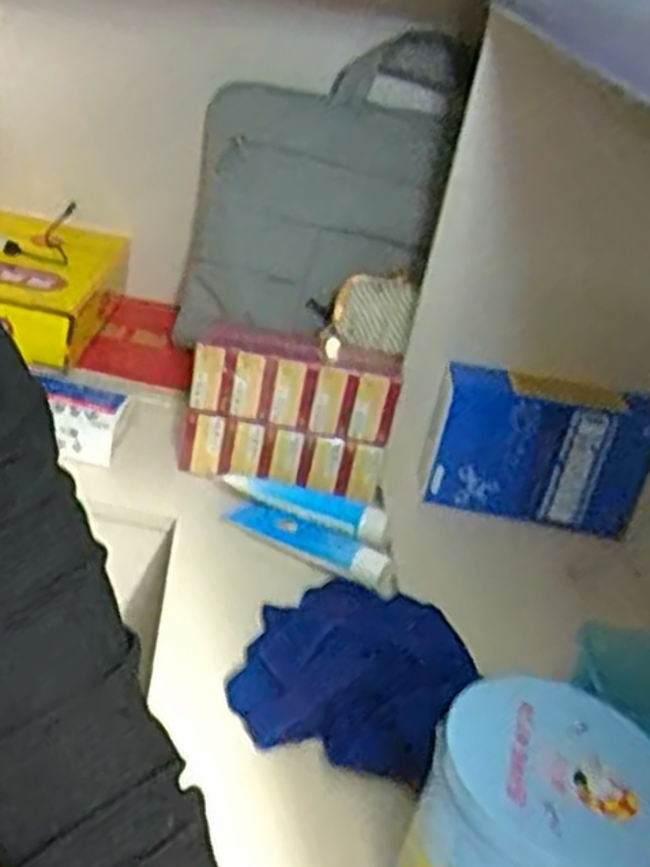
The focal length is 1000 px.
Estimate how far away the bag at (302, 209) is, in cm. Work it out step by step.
Edges: (466, 46), (178, 345)
Physical size ≈ 37.2 cm
Apparent size = √((466 - 178)² + (345 - 46)²) = 415 px
Depth = focal length · physical size / apparent size = 1000 · 37.2 / 415 = 89.6 cm
